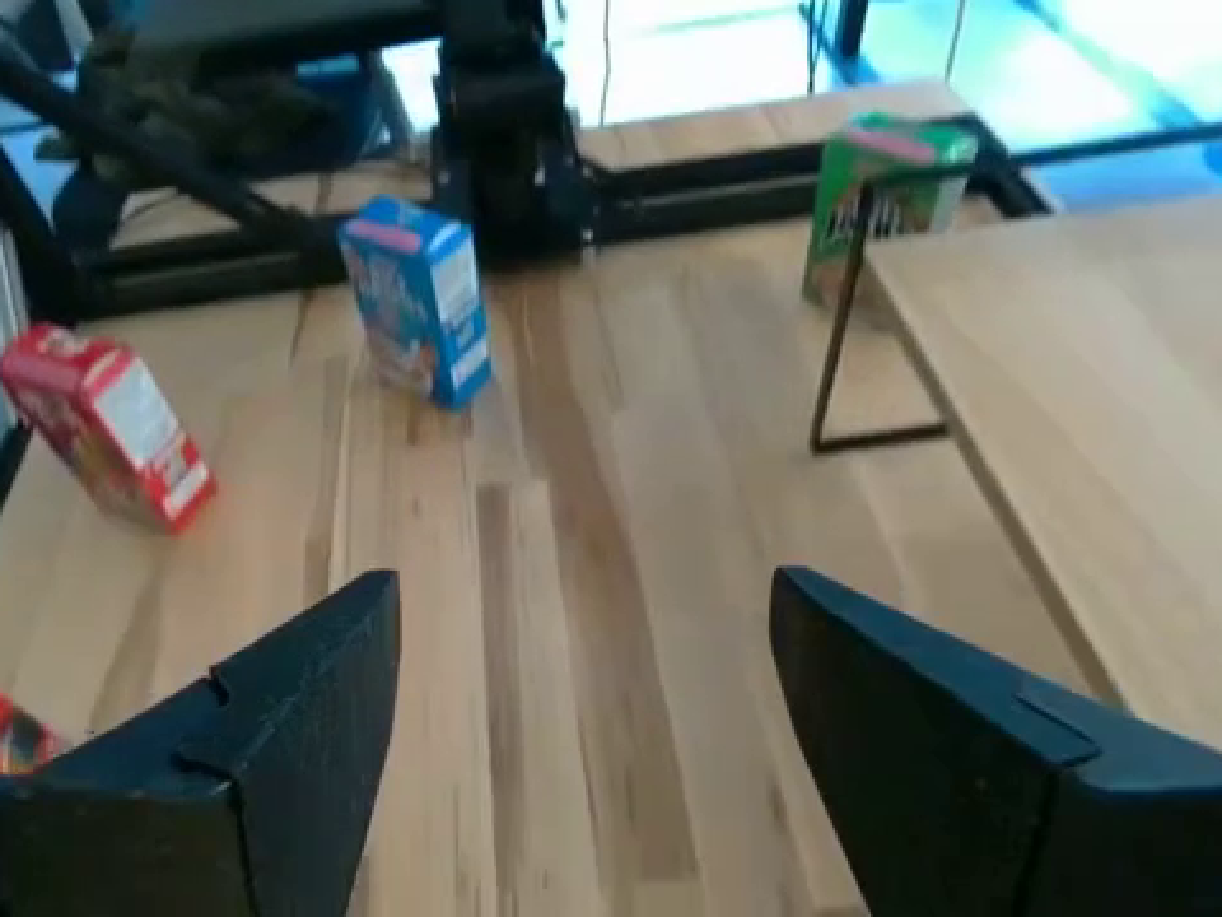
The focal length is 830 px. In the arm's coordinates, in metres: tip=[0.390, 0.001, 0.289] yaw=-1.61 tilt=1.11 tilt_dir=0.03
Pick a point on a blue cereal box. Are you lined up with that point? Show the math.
Blue cereal box: at (408, 245)
Spot straight below the gripper: below the image
Error right in the image ≈ -0.094 m
Error up in the image ≈ 0.344 m
Image right, in the arm's axes = (cos(yaw), sin(yaw)) = (cos(-1.61), sin(-1.61)) = (-0.039, -0.999)
Image up, in the arm's axes = (-sin(yaw), cos(yaw)) = (0.999, -0.039)
Move = error right · image right + error up · image up = -0.094 · (-0.039, -0.999) + 0.344 · (0.999, -0.039) = (0.347, 0.080) m
Target = tip + move = (0.390, 0.001) + (0.347, 0.080) = (0.737, 0.081) m
Distance to move = √(0.347² + 0.080²) = 0.356 m
Lined up (within 0.02 m)? 0.356 ≥ 0.02, so no
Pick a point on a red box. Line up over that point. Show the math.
Red box: at (80, 383)
Spot straight below the gripper: below the image
Error right in the image ≈ -0.259 m
Error up in the image ≈ 0.255 m
Image right, in the arm's axes = (cos(yaw), sin(yaw)) = (cos(-1.61), sin(-1.61)) = (-0.039, -0.999)
Image up, in the arm's axes = (-sin(yaw), cos(yaw)) = (0.999, -0.039)
Move = error right · image right + error up · image up = -0.259 · (-0.039, -0.999) + 0.255 · (0.999, -0.039) = (0.265, 0.249) m
Target = tip + move = (0.390, 0.001) + (0.265, 0.249) = (0.655, 0.250) m
Distance to move = √(0.265² + 0.249²) = 0.364 m
Lined up to begin with (within 0.02 m)? 0.364 ≥ 0.02, so no
